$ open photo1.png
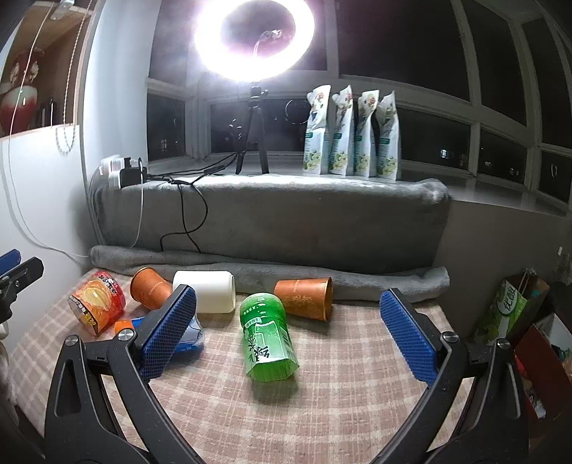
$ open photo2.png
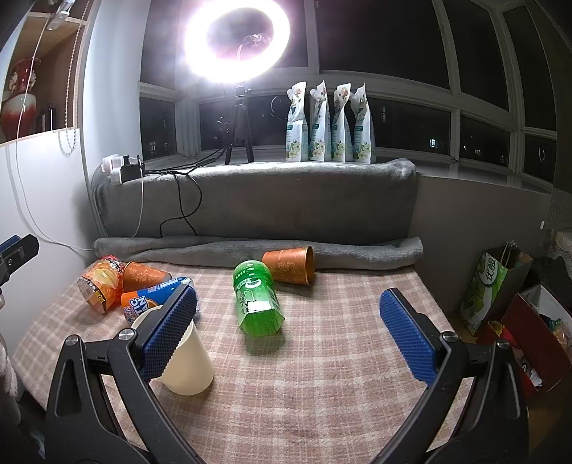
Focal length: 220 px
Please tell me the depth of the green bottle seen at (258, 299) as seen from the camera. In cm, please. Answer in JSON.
{"value_cm": 28.4}
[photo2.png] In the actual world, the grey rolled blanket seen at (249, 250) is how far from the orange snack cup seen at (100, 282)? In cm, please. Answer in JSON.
{"value_cm": 29.9}
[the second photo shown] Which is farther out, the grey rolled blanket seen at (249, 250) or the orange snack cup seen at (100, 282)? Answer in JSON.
{"value": "grey rolled blanket"}
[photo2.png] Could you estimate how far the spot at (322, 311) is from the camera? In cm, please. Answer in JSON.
{"value_cm": 32.9}
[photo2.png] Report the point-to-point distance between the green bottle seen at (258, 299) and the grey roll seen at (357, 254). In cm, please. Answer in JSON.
{"value_cm": 21.3}
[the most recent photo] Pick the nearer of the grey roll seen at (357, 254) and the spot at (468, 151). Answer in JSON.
{"value": "grey roll seen at (357, 254)"}
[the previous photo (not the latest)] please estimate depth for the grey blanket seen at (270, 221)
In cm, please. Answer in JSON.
{"value_cm": 38.8}
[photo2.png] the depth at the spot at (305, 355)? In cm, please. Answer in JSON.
{"value_cm": 25.6}
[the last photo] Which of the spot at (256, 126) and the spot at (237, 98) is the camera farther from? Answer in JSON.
{"value": "spot at (256, 126)"}
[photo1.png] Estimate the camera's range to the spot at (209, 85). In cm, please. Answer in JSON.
{"value_cm": 93.4}
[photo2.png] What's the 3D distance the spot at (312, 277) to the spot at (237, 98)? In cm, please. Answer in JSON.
{"value_cm": 43.9}
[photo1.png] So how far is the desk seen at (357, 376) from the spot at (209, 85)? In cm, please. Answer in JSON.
{"value_cm": 127.7}
